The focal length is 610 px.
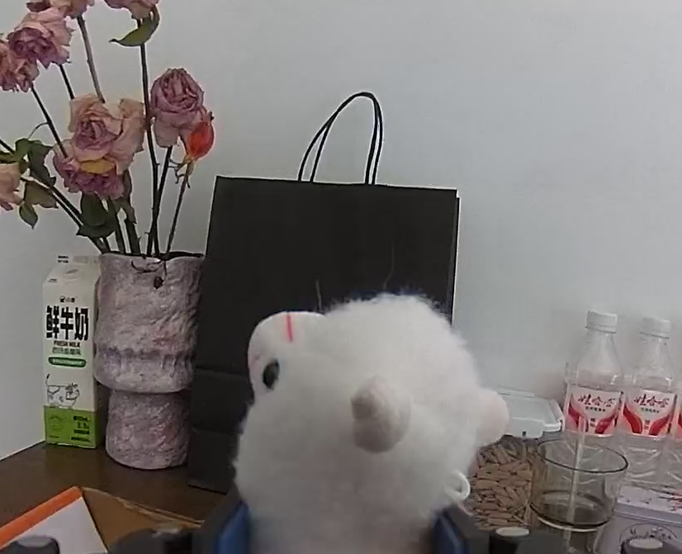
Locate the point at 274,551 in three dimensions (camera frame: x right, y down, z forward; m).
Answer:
(-0.014, 0.055, 0.115)

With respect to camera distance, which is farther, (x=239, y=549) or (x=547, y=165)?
(x=547, y=165)

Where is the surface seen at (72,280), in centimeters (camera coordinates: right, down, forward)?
(-32.1, -0.3, 68.7)

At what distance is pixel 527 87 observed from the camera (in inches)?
25.14

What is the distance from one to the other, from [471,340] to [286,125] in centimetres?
32.7

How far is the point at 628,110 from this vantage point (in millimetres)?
611

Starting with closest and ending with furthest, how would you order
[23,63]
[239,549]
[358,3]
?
[239,549] → [23,63] → [358,3]

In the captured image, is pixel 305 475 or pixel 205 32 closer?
pixel 305 475

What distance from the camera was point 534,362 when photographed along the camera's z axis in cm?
64.5

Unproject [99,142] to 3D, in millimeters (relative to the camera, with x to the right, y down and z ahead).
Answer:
(-224, -131, 536)

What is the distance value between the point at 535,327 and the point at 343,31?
1.327ft

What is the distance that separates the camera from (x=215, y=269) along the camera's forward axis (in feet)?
2.033

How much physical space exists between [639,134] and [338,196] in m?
0.339

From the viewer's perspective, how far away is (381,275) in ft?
1.881

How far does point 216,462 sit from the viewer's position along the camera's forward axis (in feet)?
2.017

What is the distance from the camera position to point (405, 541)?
0.113 metres

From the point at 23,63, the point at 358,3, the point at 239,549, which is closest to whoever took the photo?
the point at 239,549

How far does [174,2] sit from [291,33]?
0.179 meters

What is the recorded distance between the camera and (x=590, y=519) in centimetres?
49.3

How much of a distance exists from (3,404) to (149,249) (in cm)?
44.2

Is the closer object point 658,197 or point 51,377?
point 658,197

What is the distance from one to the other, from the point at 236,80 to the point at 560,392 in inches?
20.74

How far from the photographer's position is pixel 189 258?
653 mm
